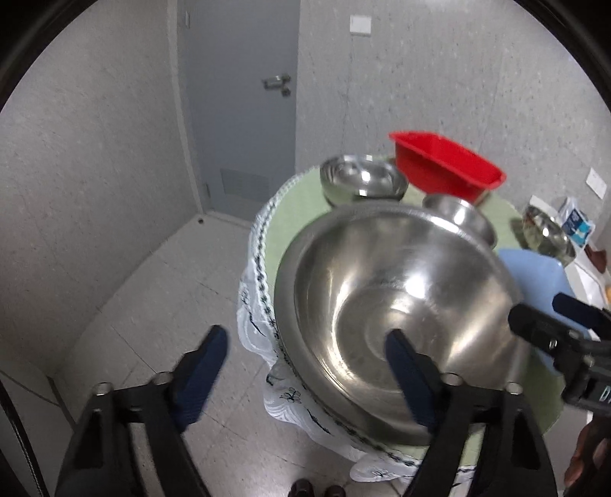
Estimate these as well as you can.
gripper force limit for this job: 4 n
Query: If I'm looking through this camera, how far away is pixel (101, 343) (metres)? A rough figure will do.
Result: approximately 1.2 m
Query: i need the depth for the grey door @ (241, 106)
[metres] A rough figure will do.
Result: approximately 1.2 m
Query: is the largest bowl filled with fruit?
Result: no, the largest bowl is empty.
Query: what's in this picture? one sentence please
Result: a robot's gripper fingers are in front of a table with a green and white cloth, holding a big shiny metal bowl, some smaller metal bowls and a couple of plastic containers, in a room with pale speckled walls.
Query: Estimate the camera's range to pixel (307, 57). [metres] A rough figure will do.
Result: approximately 0.9 m
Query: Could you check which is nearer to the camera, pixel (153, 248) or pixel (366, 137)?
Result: pixel (366, 137)
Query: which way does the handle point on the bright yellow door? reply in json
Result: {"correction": "the door is grey, not yellow", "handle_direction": "left"}
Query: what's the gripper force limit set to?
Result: the gripper force limit is 4 n.
